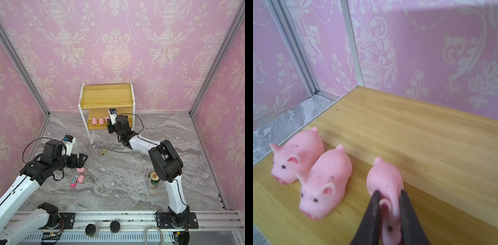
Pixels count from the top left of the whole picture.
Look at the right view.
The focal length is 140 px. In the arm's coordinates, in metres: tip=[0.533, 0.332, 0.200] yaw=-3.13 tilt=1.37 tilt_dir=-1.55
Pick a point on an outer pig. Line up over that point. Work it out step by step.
Outer pig: at (297, 159)
Where the gripper would land: (388, 198)
Error right in the picture ≈ -0.074 m
Error up in the picture ≈ 0.026 m
Picture right, in the arm's axes = (cos(yaw), sin(yaw)) = (cos(-3.13), sin(-3.13)) = (-1.000, -0.012)
Picture up, in the arm's axes = (-sin(yaw), cos(yaw)) = (0.012, -1.000)
Move = error right × picture right + error up × picture up = -0.074 × (-1.000, -0.012) + 0.026 × (0.012, -1.000) = (0.074, -0.025) m
Target = tip + move = (0.533, 0.332) + (0.074, -0.025) = (0.607, 0.307) m
Length of the move = √(0.074² + (-0.025)²) = 0.078 m
Lined up before the move (within 0.02 m)? 0.078 ≥ 0.02, so no
